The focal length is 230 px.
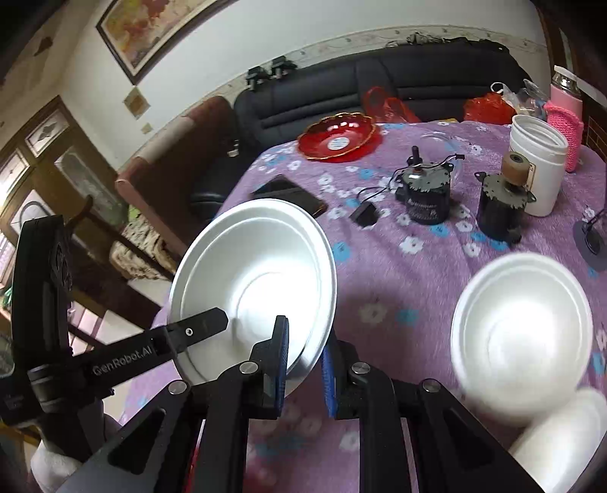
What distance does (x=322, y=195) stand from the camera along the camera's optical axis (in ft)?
1.138

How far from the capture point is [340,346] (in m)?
0.096

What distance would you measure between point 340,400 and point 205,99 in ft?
6.642

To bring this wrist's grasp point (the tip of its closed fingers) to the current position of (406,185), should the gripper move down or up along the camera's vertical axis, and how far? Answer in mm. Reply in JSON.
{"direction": "up", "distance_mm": 121}

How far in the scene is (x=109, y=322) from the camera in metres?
1.961

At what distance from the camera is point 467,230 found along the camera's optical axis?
21.6 cm

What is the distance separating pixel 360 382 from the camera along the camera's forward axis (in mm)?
73

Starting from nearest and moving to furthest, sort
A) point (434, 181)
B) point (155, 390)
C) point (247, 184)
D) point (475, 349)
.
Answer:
1. point (475, 349)
2. point (434, 181)
3. point (155, 390)
4. point (247, 184)

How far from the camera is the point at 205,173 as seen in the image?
1286mm

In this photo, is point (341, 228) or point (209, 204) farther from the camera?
point (209, 204)

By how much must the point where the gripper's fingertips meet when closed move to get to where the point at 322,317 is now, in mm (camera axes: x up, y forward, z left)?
(12, -29, -9)

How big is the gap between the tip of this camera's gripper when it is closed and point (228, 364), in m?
0.069

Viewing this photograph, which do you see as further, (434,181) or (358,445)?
(434,181)

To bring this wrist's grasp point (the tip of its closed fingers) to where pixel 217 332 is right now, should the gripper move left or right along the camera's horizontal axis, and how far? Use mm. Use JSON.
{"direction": "left", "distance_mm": 61}

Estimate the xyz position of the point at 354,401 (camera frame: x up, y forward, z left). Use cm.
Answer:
(-4.7, 6.7, -1.9)

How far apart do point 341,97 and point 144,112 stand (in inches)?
74.21

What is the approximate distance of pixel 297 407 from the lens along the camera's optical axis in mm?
186

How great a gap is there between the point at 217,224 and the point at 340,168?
26.6 cm

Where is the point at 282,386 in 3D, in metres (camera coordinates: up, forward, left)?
(-0.045, 0.077, 0.006)

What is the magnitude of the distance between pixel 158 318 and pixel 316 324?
34.0 cm

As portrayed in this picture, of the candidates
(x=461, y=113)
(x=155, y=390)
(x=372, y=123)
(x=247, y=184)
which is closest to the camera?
(x=155, y=390)

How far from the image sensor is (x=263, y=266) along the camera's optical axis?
0.568 ft

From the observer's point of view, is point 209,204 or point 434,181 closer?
point 434,181

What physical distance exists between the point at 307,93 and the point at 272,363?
4.430 ft

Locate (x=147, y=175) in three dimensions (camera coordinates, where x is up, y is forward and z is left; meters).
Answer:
(0.445, 0.955, 0.785)

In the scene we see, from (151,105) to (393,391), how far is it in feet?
8.117

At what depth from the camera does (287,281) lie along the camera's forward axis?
0.159 metres
